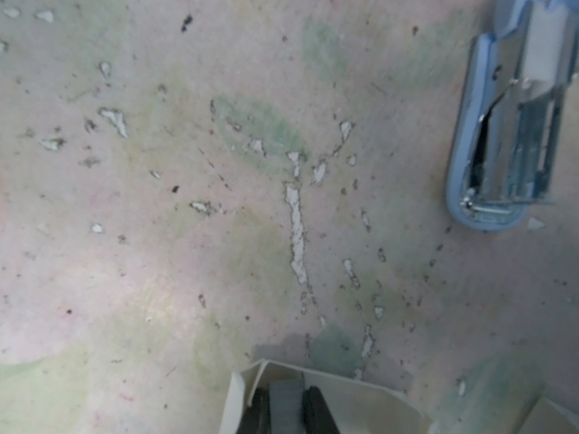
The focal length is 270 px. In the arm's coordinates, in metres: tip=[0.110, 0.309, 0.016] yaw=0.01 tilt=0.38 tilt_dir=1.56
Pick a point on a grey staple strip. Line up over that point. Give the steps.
Grey staple strip: pixel (285, 416)
Going straight down, the gripper lands at: (280, 402)
Error right in the image ~ 0.002 m
Error up in the image ~ 0.000 m
Image right, in the arm's axes = (cos(yaw), sin(yaw)) = (cos(0.01), sin(0.01)) = (1.000, 0.010)
Image up, in the arm's axes = (-sin(yaw), cos(yaw)) = (-0.010, 1.000)
Move = error right * image right + error up * image up = 0.002 * (1.000, 0.010) + 0.000 * (-0.010, 1.000) = (0.002, 0.000) m
New position = tip + move = (0.110, 0.309) + (0.002, 0.000) = (0.112, 0.309) m
Length of the move = sqrt(0.002**2 + 0.000**2) = 0.002 m
Lined up already (within 0.02 m)? 0.002 < 0.02, so yes
